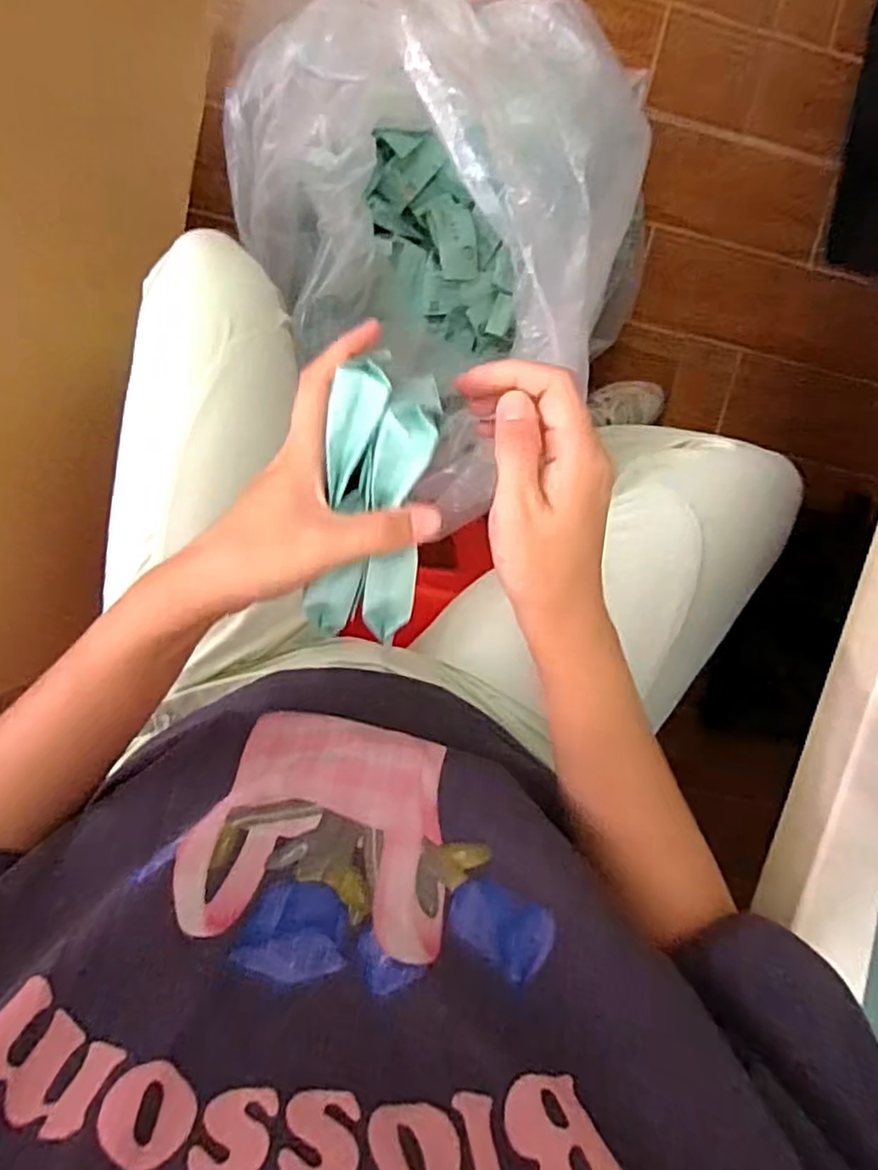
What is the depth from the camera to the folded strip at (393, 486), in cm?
31.0
